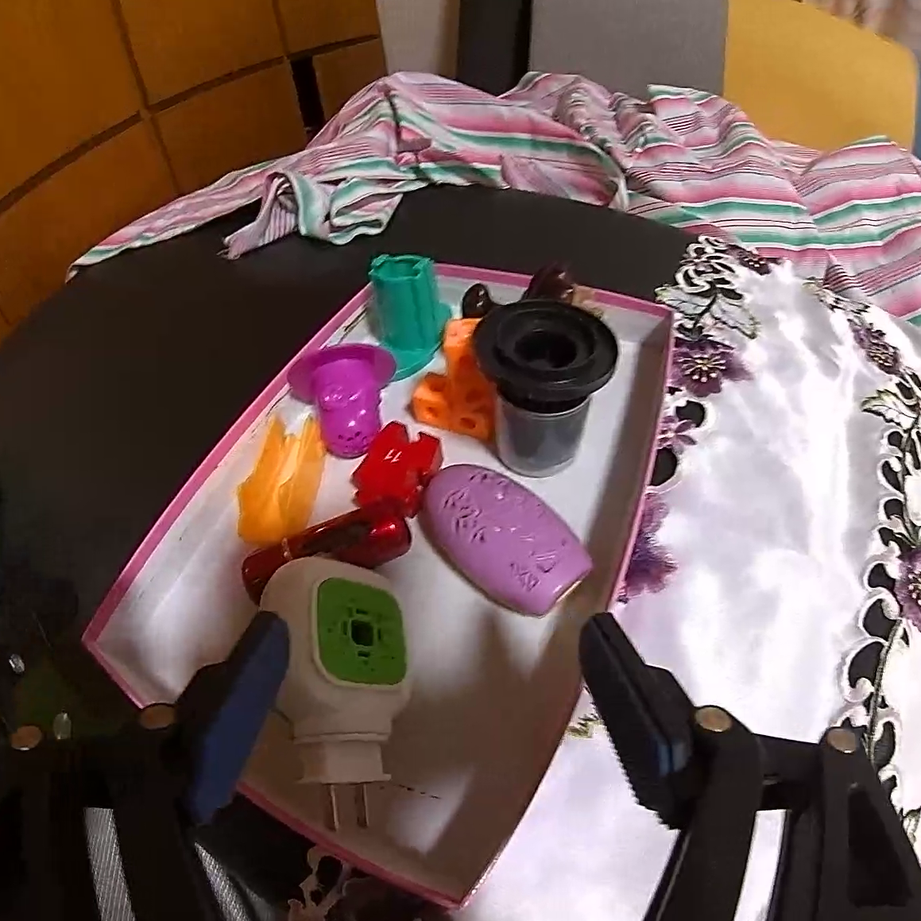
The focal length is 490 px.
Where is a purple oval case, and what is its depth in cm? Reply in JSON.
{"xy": [508, 543], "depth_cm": 17.6}
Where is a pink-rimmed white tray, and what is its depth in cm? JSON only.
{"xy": [469, 751], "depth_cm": 15.8}
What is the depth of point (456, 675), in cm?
17.6
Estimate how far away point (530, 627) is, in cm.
18.3
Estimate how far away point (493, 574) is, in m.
0.175
